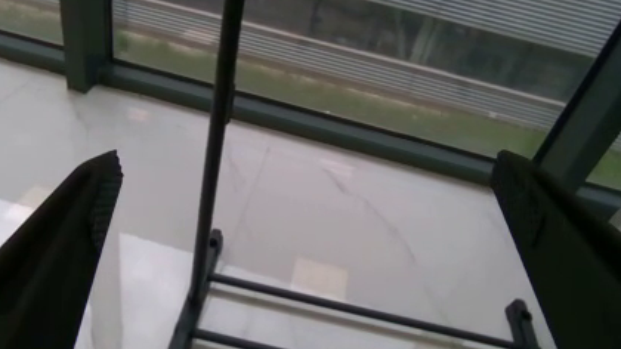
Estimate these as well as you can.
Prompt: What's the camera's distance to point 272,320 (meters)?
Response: 0.978 m.

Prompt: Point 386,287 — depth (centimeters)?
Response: 111.6 cm.

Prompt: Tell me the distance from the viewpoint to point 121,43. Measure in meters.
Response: 1.467 m.

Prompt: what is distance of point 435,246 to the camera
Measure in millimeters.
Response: 1255 mm.

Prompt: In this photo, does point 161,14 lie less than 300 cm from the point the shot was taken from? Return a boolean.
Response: True

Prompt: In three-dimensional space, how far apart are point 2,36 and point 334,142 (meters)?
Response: 1.112 m.

